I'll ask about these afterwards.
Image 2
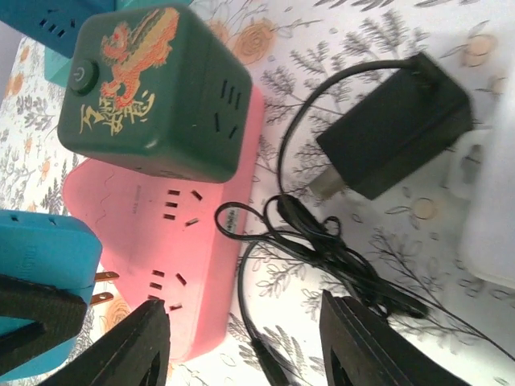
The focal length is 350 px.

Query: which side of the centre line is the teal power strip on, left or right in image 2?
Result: left
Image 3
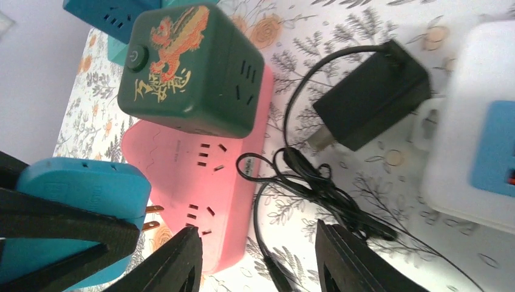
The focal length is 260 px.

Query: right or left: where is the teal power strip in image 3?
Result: left
